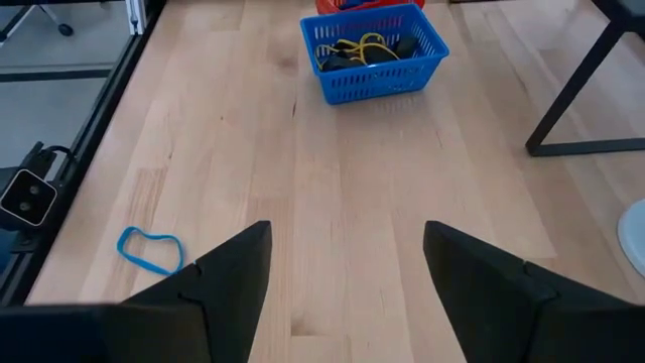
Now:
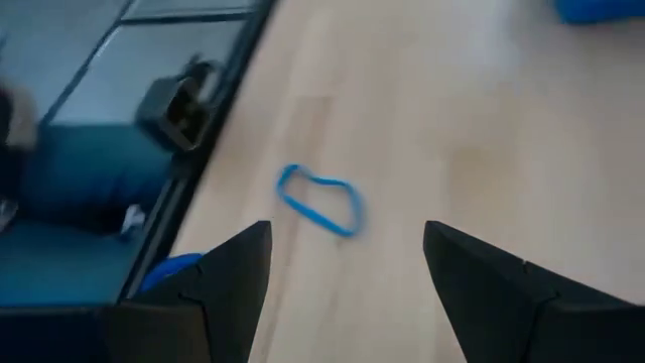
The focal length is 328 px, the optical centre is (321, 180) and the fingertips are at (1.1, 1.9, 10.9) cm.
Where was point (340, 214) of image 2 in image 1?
[168, 261]
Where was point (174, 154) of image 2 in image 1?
[20, 232]
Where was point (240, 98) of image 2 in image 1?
[88, 174]
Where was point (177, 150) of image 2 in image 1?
[23, 228]
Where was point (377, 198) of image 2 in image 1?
[196, 244]
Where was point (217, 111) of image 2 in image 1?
[65, 189]
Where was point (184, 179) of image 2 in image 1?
[31, 252]
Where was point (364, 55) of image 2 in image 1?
[193, 132]
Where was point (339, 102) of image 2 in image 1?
[172, 170]
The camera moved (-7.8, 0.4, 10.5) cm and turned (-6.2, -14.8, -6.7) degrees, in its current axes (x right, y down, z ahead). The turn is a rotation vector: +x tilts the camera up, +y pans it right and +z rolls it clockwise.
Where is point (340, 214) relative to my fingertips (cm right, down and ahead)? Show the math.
In image 1: (168, 261)
Lens distortion: small
With the camera's turn undone = (168, 261) rotated by (6.2, 14.8, 6.7) degrees = (258, 207)
Parallax in x = 258 − 340 = -82 px
Pixels from centre = 258 − 321 = -63 px
Depth = (focal length × move right − pixels from centre × move ahead) ÷ parallax = (328 × (-7.8) − (-63) × 10.5) ÷ (-82) = (-2558.4 − (-661.5)) ÷ (-82) = -1896.9 ÷ (-82) = 23.1 cm
Right of the camera = (x − centre x) × depth ÷ focal length = (340 − 321) × 23.1 ÷ 328 = 1.3 cm
Down from the camera = (y − centre y) × depth ÷ focal length = (214 − 180) × 23.1 ÷ 328 = 2.4 cm
From the fingertips = (right, down, depth) − fingertips = (1.3, 2.4, 23.1) − (1.1, 1.9, 10.9) = (0.2, 0.5, 12.2) cm
Between the fingers? no
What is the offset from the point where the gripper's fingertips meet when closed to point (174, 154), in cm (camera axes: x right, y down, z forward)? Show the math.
In image 1: (20, 232)
Lens distortion: small, but the parallax is too slight for a reliable depth
Estimated depth ≈ 27.1 cm
Right of the camera = (x − centre x) × depth ÷ focal length = (174 − 321) × 27.1 ÷ 328 = -12.1 cm
Down from the camera = (y − centre y) × depth ÷ focal length = (154 − 180) × 27.1 ÷ 328 = -2.1 cm
From the fingertips = (right, down, depth) − fingertips = (-12.1, -2.1, 27.1) − (1.1, 1.9, 10.9) = (-13.2, -4.0, 16.2) cm
Between the fingers? no
